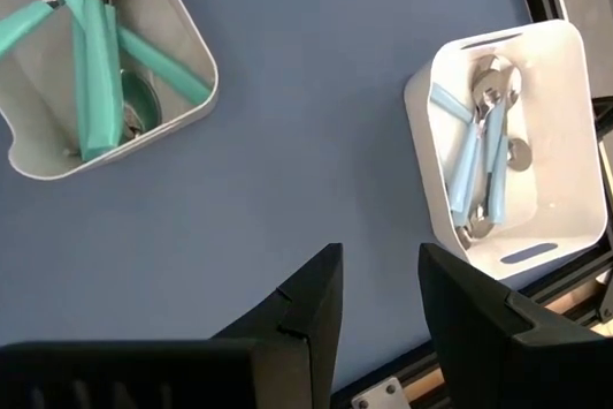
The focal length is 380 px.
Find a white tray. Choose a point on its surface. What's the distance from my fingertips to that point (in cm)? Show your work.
Where the fingertips would meet: pixel (391, 265), depth ≈ 10.9 cm
White tray: pixel (564, 98), depth ≈ 33.5 cm
Ahead = object depth - fingertip depth = 33.5 - 10.9 = 22.6 cm
Right of the fingertips ≈ 17.8 cm
Down from the fingertips ≈ -11.1 cm
Distance = sqrt(ahead^2 + right^2 + down^2) = sqrt(22.6^2 + 17.8^2 + (-11.1)^2) = 30.8 cm
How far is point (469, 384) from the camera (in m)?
0.07
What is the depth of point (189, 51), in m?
0.31
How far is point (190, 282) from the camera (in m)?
0.33
